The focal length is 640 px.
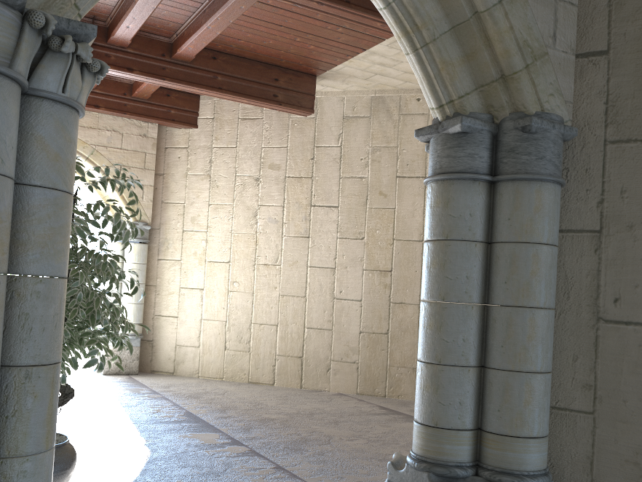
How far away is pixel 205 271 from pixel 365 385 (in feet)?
7.45

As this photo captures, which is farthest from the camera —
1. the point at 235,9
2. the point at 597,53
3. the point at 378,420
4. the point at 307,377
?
the point at 307,377

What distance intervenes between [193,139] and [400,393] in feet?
12.4

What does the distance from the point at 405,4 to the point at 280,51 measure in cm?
403

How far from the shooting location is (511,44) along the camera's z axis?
2340 mm

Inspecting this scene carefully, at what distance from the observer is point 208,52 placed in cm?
623

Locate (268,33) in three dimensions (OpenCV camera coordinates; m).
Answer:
(-0.47, -1.83, 5.80)

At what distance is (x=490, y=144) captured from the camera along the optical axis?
2456 mm

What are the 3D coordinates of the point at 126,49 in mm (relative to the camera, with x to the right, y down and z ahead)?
(-1748, -1718, 5830)

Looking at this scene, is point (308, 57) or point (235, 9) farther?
point (308, 57)

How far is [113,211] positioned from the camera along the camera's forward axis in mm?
7443

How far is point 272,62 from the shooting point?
650 centimetres

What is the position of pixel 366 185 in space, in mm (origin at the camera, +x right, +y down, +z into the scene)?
(497, -607, 7129)

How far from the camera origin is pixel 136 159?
7.45m

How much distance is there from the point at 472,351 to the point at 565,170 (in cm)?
80

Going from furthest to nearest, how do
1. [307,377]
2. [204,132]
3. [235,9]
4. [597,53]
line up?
[204,132]
[307,377]
[235,9]
[597,53]

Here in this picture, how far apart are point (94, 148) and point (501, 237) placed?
5.88 m

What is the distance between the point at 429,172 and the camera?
99.8 inches

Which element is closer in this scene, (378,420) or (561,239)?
(561,239)

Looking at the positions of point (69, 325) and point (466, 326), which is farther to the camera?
point (69, 325)

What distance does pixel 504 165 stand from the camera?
242 cm

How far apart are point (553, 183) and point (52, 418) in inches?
72.7

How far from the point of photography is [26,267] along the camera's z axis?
5.34ft
